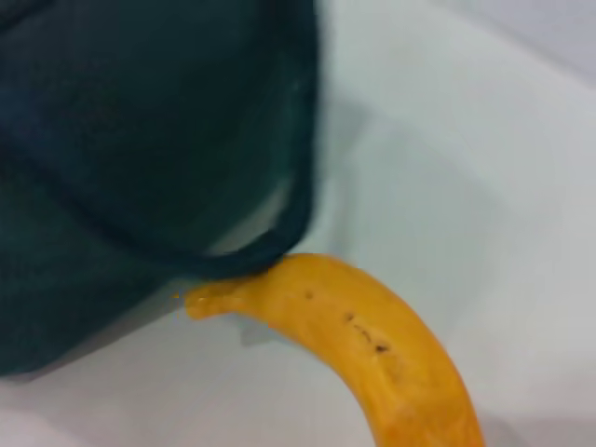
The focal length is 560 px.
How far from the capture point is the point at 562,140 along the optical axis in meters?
0.327

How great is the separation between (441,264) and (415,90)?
5.05 inches

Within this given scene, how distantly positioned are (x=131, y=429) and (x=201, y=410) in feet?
0.095

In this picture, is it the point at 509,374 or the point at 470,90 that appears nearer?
the point at 509,374

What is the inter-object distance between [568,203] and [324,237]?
0.431 feet

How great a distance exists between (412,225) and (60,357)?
0.178 meters

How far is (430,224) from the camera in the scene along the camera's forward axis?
0.966ft

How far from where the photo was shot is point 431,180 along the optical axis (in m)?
0.312

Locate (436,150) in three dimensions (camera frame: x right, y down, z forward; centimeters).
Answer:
(7.6, -4.3, 32.5)

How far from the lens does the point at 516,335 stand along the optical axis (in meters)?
0.257

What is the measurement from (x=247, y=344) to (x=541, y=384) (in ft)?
0.423

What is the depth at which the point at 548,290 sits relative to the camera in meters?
0.272

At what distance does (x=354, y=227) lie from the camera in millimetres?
293

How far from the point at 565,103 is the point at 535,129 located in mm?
31

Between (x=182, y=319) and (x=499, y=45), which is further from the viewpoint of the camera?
(x=499, y=45)

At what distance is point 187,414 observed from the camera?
23.7 cm

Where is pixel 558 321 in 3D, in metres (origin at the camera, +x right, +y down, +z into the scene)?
(0.117, 0.044, 0.262)

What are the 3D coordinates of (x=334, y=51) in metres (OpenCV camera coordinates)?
(0.020, -0.116, 0.379)

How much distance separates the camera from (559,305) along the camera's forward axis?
266 millimetres

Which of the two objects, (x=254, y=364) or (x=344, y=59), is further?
(x=344, y=59)

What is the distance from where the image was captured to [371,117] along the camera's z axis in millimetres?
342
